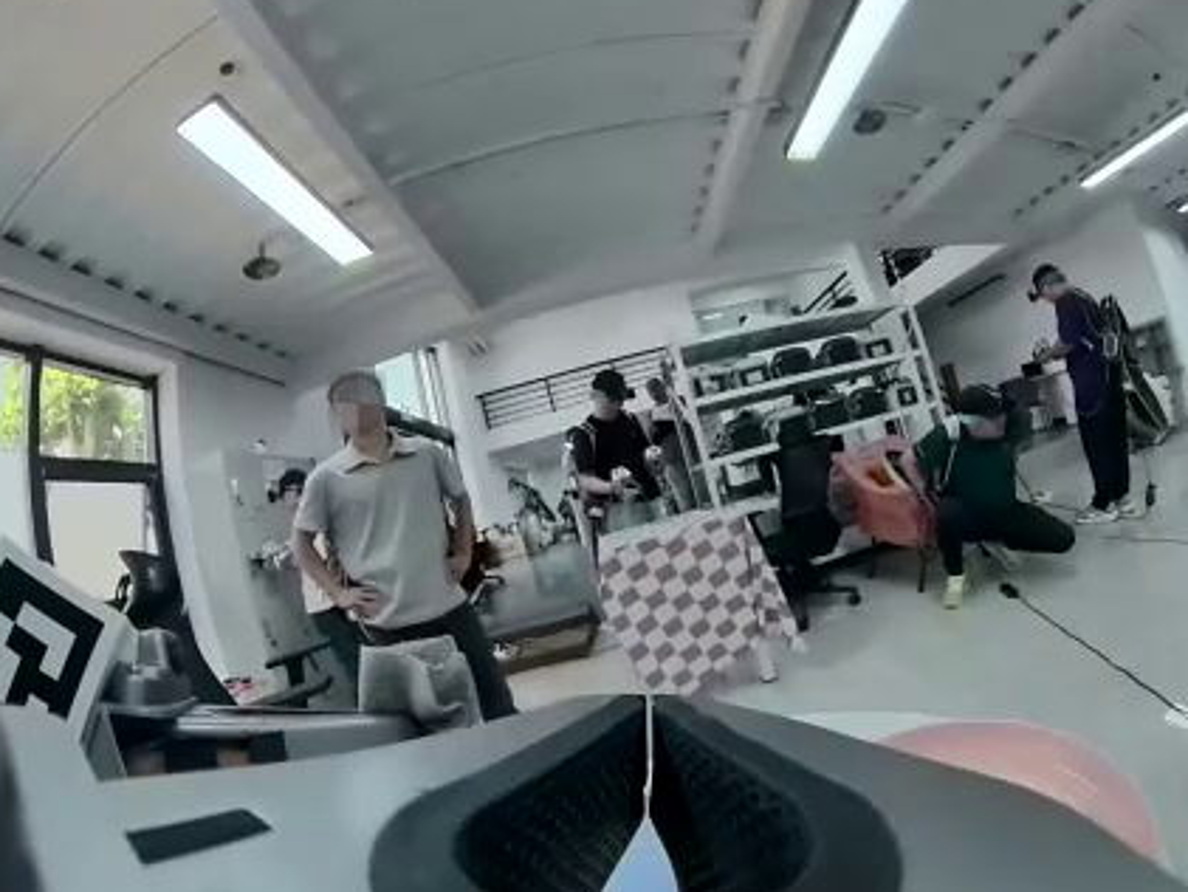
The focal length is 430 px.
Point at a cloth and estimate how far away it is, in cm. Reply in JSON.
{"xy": [692, 591], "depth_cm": 163.8}
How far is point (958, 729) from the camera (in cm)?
28.5
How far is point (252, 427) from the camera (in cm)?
255.9
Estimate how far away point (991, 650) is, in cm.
132.2
